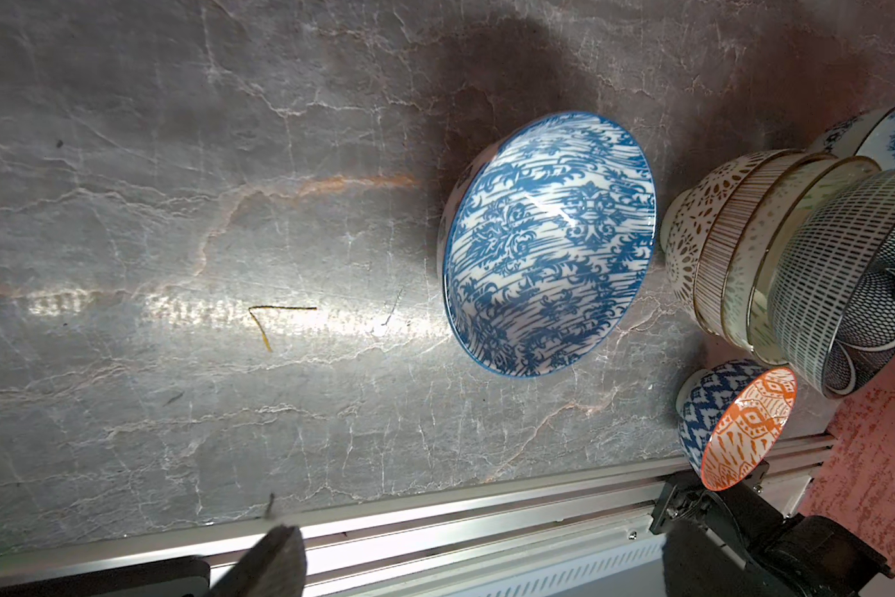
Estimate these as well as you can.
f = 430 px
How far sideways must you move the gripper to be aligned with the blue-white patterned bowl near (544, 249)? 3.6 centimetres to the right
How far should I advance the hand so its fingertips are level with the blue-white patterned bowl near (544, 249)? Roughly 17.1 centimetres
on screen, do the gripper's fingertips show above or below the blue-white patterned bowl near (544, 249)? Below
